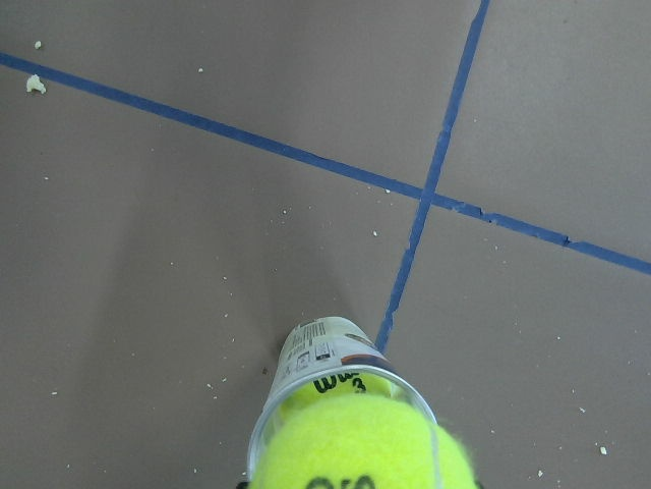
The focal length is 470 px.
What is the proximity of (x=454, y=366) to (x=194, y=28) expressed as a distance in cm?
36.0

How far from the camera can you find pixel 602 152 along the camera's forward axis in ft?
1.34

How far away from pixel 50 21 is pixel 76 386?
1.005 feet

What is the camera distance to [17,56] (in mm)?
395

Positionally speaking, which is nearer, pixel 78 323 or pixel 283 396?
pixel 283 396

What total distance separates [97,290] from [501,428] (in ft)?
1.17

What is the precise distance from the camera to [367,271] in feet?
1.30

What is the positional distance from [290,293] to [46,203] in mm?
216

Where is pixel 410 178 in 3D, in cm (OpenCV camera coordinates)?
(7.2, -5.8, 40.1)

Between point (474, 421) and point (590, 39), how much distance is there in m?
0.34

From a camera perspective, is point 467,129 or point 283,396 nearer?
point 283,396

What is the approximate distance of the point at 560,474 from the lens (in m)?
0.40

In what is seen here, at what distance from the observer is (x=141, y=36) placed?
1.309 feet

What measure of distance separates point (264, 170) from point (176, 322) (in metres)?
0.15

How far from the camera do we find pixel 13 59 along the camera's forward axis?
1.296 ft

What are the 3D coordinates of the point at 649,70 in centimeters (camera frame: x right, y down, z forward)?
(28.4, -15.4, 41.1)

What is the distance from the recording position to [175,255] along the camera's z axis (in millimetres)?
393

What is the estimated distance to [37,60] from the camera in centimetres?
39.6

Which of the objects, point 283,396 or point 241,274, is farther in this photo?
point 241,274

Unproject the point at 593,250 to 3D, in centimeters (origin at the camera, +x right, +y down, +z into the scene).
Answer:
(23.0, 0.3, 40.4)

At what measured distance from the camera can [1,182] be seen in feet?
1.28
